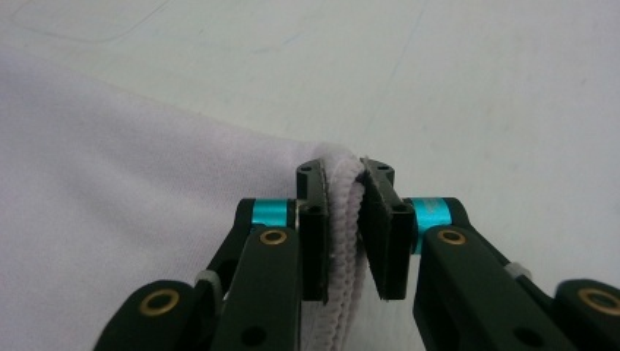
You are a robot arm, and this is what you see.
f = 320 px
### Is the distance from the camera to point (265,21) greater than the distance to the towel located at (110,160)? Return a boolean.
true

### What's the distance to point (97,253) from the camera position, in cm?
14.0 cm

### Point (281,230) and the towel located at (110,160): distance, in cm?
13.9 cm

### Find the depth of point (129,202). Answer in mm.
147 mm

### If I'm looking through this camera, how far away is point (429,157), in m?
0.149 m

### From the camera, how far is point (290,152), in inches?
5.7 in

